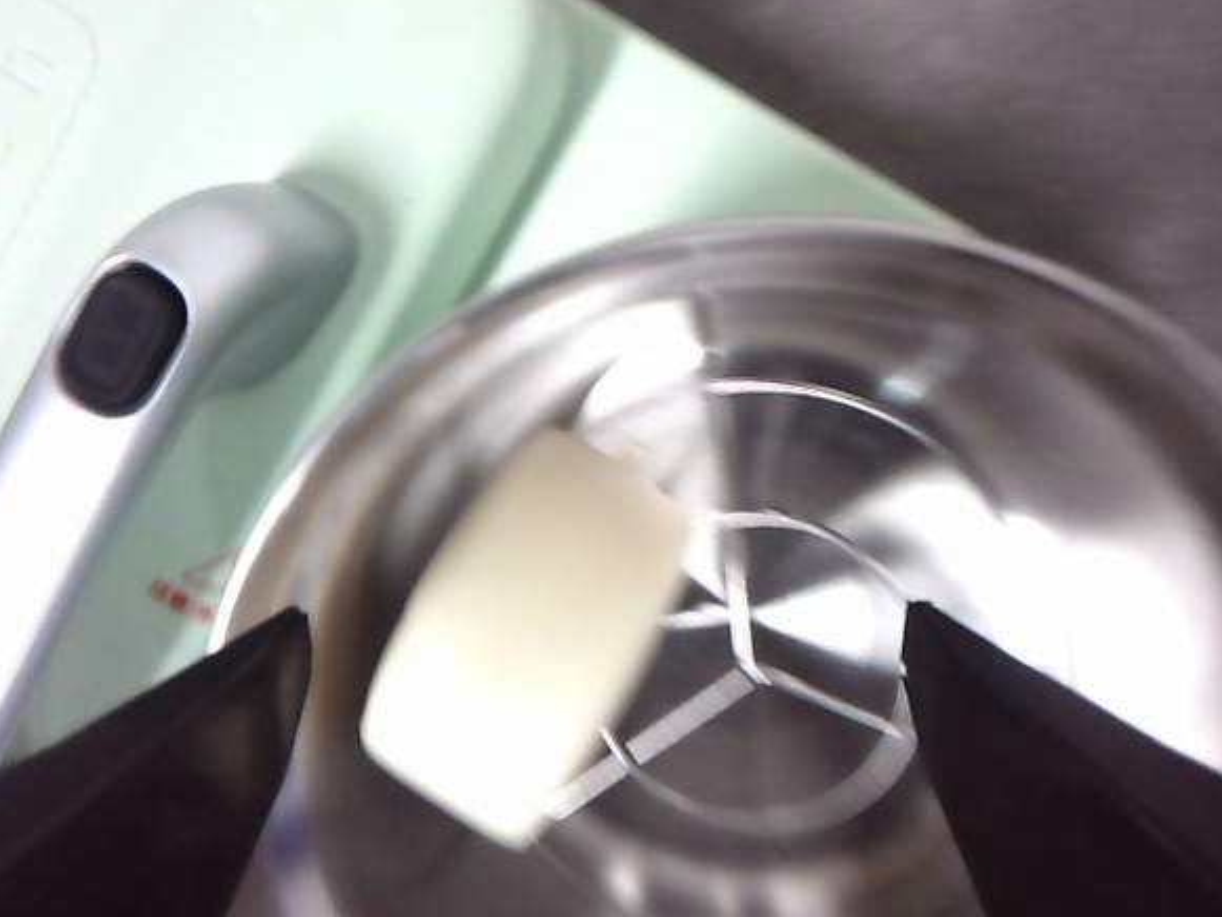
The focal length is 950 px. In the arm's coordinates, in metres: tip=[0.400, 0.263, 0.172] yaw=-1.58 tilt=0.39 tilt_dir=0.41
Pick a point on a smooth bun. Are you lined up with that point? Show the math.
Smooth bun: at (520, 634)
Spot straight below the gripper: (625, 617)
Gap right in the image: about -0.015 m
Gap up in the image: about -0.003 m
Image right, in the arm's axes = (cos(yaw), sin(yaw)) = (cos(-1.58), sin(-1.58)) = (-0.009, -1.000)
Image up, in the arm's axes = (-sin(yaw), cos(yaw)) = (1.000, -0.009)
Move = gap right * image right + gap up * image up = -0.015 * (-0.009, -1.000) + (-0.003) * (1.000, -0.009) = (-0.003, 0.015) m
New position = tip + move = (0.400, 0.263) + (-0.003, 0.015) = (0.397, 0.278) m
Length of the move = sqrt((-0.003)^2 + 0.015^2) = 0.015 m
Lined up (within 0.02 m)? 0.015 < 0.02, so yes
